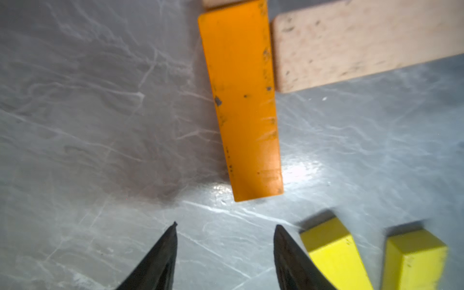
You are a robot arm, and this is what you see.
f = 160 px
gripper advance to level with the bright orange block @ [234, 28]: 0.6 inches
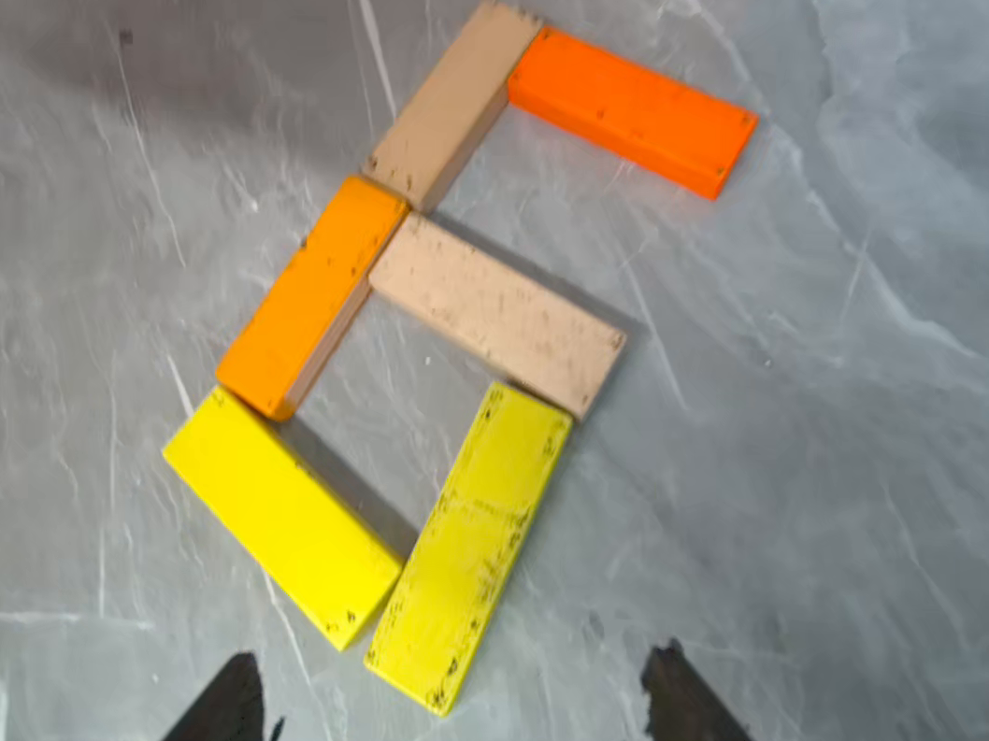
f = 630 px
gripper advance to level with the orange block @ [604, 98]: 7.3 inches
